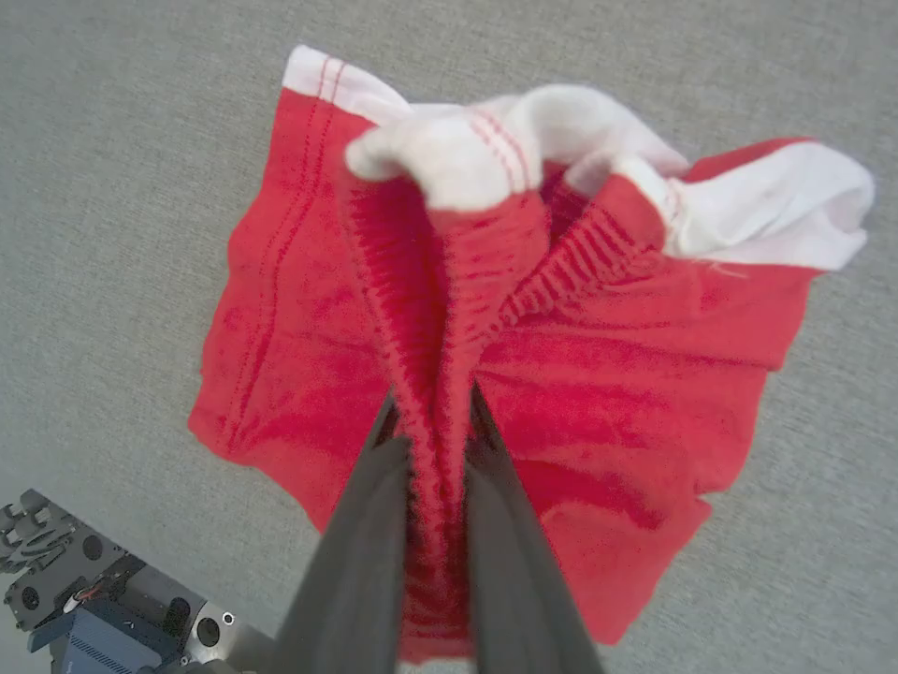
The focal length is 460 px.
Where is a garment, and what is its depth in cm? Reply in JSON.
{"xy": [622, 330], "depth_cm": 14.5}
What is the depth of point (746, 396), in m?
0.145
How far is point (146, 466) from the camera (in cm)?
21.0
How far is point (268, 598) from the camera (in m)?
0.202
